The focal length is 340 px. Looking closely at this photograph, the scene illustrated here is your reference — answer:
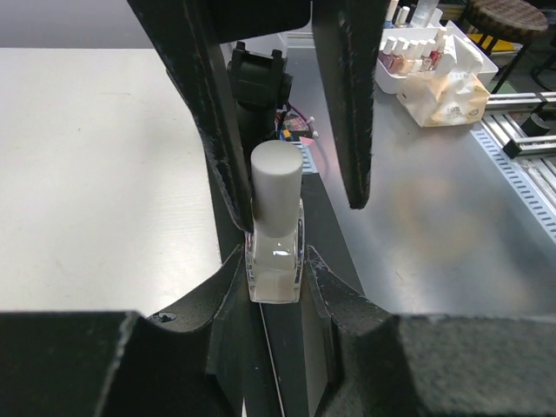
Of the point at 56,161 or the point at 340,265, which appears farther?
the point at 56,161

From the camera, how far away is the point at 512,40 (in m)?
1.400

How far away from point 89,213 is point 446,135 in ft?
2.020

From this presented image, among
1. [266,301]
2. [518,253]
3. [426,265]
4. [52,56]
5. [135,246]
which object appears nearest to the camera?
[266,301]

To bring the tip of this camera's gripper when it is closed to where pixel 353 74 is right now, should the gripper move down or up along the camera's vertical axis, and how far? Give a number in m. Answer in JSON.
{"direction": "up", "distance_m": 0.054}

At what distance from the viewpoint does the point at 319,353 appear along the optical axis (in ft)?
0.271

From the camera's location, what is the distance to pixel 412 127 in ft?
2.099

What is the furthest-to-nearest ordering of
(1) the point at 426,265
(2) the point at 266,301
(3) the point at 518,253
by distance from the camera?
(3) the point at 518,253 → (1) the point at 426,265 → (2) the point at 266,301

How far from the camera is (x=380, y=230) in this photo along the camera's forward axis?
1.609 ft

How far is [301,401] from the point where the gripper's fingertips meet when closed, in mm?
267

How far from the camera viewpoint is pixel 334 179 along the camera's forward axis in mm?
534

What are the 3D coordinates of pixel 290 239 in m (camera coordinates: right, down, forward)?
(0.003, 0.009, 0.115)

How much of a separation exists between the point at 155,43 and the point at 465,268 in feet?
1.651

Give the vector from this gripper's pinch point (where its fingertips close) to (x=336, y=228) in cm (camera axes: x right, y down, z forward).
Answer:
(8.0, 0.4, 32.5)

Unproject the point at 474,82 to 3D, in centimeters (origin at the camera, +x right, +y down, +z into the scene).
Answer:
(36.0, -24.2, 62.3)

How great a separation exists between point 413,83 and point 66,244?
0.625 metres

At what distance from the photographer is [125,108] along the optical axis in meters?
0.556

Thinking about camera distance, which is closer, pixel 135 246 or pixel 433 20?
pixel 135 246

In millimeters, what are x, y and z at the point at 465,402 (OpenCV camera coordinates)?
(16, 16, 29)

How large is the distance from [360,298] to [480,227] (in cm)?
51.9

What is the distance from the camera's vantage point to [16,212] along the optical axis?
0.421 meters

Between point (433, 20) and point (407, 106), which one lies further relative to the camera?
point (433, 20)

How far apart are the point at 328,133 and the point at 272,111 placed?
14.0 cm

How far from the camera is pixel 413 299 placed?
43.6 centimetres

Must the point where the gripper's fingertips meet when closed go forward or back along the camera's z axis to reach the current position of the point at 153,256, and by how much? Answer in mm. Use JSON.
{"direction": "forward", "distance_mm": 267}

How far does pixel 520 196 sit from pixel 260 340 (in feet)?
1.663

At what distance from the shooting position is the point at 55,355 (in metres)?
0.031
